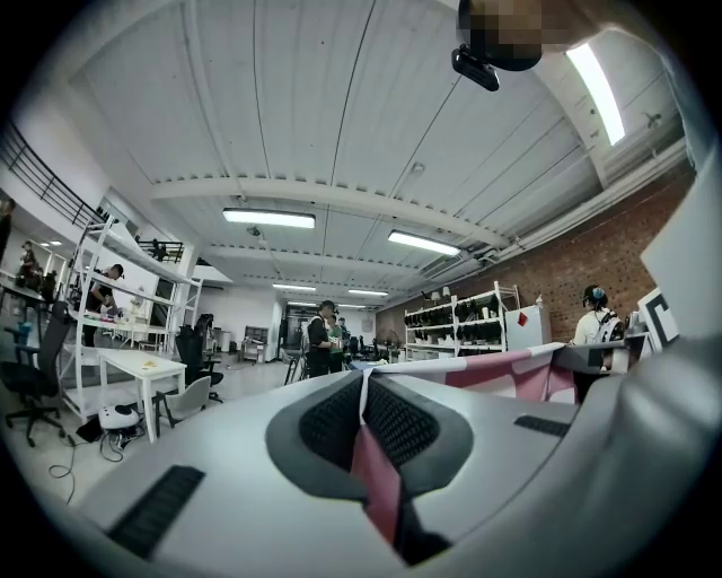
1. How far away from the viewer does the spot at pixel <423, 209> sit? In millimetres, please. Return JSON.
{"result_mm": 2065}
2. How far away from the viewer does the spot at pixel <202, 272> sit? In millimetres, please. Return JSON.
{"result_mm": 3842}
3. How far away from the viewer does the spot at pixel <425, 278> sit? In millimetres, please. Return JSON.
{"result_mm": 3968}
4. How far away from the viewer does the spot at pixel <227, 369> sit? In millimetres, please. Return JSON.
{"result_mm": 3437}
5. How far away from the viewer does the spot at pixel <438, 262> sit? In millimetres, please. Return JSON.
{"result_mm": 3317}
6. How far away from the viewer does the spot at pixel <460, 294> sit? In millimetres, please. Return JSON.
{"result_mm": 3593}
